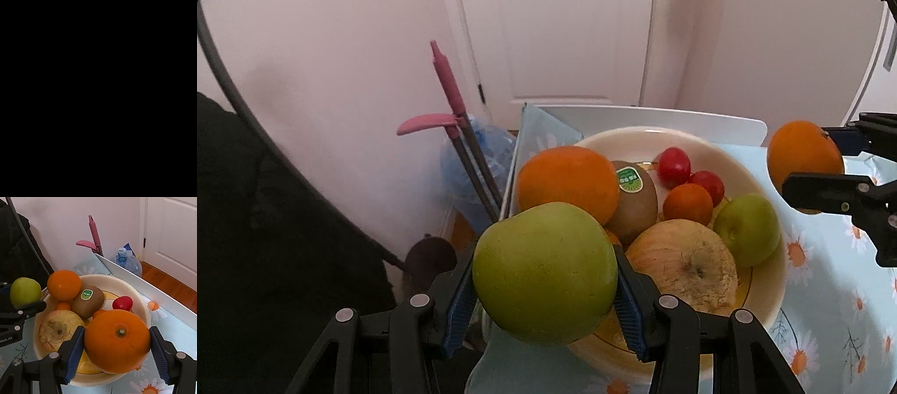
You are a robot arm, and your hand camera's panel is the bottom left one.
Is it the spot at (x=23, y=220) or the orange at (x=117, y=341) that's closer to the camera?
The orange at (x=117, y=341), by the look of it.
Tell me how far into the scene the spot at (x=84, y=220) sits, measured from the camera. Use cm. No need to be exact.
71 cm from the camera.
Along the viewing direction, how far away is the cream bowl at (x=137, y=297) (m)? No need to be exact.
Around 0.21 m.
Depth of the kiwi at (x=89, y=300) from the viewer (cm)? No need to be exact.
Its depth is about 22 cm.
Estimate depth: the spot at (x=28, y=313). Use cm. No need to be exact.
The spot at (x=28, y=313) sits about 16 cm away.
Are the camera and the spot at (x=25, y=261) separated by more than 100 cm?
no
